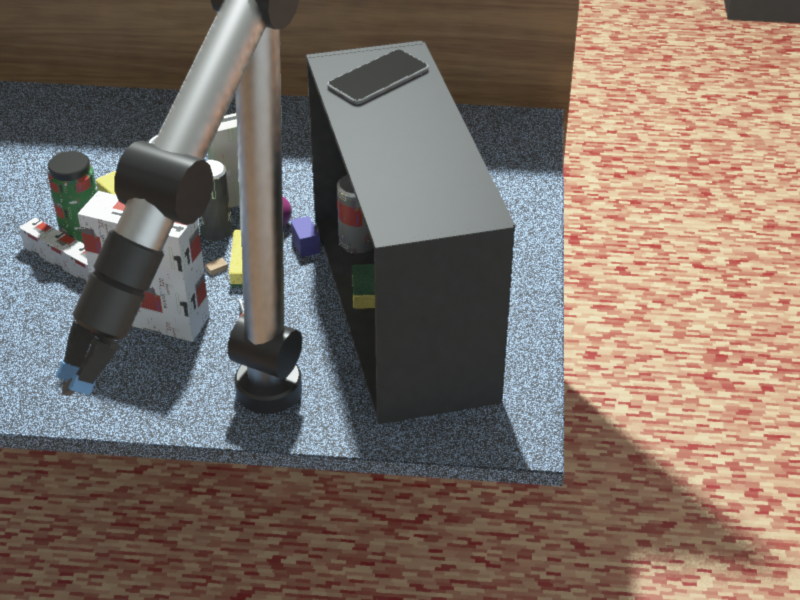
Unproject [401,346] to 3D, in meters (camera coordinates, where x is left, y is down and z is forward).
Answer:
(-0.002, 0.064, 1.841)

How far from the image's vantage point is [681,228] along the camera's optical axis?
339.5 cm

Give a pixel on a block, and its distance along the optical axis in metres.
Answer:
(305, 236), 2.199 metres

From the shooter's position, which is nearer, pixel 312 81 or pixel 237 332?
pixel 237 332

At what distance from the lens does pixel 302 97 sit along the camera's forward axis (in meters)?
2.589

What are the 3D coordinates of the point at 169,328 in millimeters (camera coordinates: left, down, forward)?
(355, 44, 2062)

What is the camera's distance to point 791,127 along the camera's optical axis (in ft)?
12.275

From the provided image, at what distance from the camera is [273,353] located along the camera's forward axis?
1875 mm

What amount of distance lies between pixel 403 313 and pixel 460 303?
79 millimetres

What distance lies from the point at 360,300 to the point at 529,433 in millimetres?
358

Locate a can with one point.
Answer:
(217, 208)

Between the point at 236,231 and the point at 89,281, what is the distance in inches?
30.11

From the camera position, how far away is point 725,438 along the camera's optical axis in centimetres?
284.7

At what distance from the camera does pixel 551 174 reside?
2.397 metres

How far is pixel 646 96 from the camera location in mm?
3862

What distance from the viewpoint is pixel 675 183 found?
11.617 ft

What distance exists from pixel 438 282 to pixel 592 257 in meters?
1.585

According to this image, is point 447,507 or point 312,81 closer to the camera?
point 312,81
